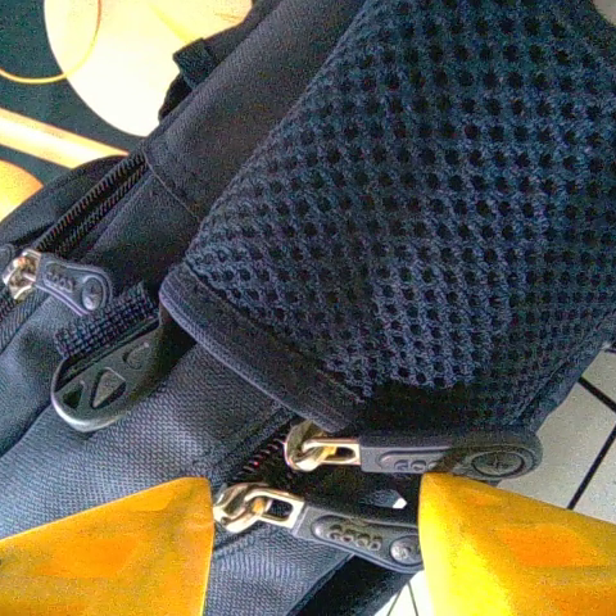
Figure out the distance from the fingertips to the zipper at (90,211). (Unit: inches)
4.3 inches.
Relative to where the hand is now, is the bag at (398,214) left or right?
Right.
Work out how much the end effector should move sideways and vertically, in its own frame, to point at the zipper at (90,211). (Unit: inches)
2.6 inches left / 1.3 inches up.
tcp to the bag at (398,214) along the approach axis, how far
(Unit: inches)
0.9 inches.
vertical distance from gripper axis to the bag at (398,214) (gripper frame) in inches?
1.9 inches up.
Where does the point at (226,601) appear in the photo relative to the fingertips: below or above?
Below.
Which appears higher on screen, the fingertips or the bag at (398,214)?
The bag at (398,214).
